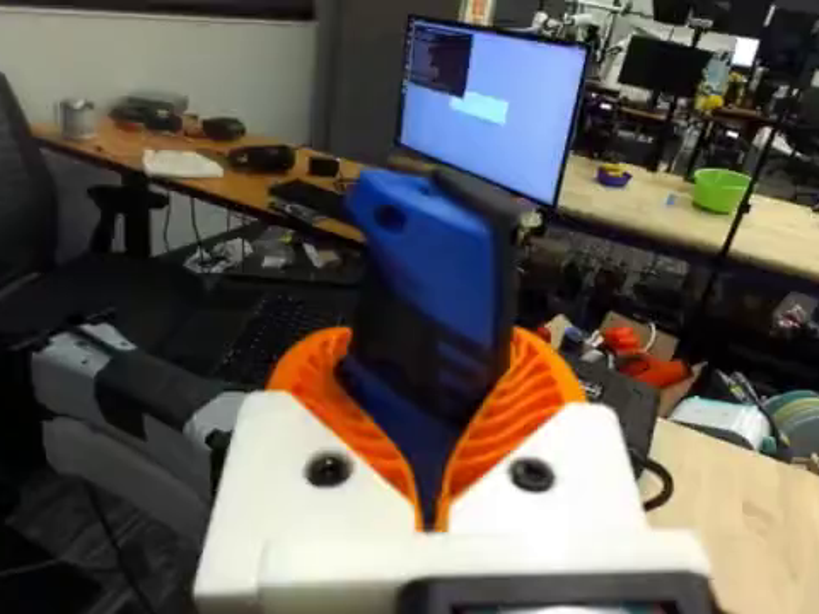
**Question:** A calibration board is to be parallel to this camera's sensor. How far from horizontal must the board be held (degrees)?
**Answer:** 66 deg.

